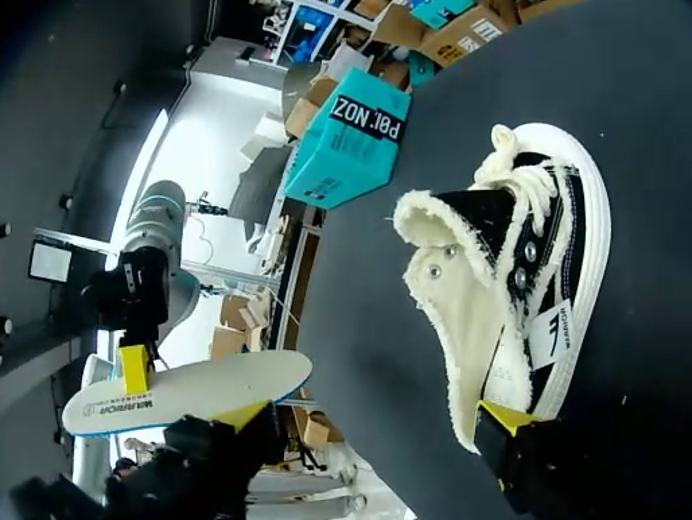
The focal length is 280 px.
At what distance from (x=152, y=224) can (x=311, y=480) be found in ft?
6.13

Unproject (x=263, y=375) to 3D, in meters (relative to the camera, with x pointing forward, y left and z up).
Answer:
(0.232, 0.076, -0.101)

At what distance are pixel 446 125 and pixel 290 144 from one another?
135.23 inches

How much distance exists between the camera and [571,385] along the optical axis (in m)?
0.14

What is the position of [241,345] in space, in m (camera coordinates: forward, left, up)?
(1.707, 0.695, -0.539)

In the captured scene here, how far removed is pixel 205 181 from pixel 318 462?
11.220 feet

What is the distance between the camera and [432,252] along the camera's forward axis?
0.19 metres

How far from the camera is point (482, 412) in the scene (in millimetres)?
80

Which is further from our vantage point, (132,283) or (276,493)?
(276,493)

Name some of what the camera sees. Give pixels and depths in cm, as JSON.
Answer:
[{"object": "shoe", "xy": [514, 303], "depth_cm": 11.7}, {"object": "shoebox", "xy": [360, 135], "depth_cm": 48.0}]

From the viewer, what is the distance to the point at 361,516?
4.305ft

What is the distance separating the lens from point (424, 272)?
18.8 centimetres

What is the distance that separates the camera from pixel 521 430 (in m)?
0.06

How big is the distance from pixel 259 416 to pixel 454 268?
160 mm

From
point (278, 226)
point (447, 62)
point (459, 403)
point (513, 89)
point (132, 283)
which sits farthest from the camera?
point (278, 226)

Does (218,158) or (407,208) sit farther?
(218,158)

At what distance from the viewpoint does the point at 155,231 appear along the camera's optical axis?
0.31 metres

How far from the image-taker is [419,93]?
508 mm
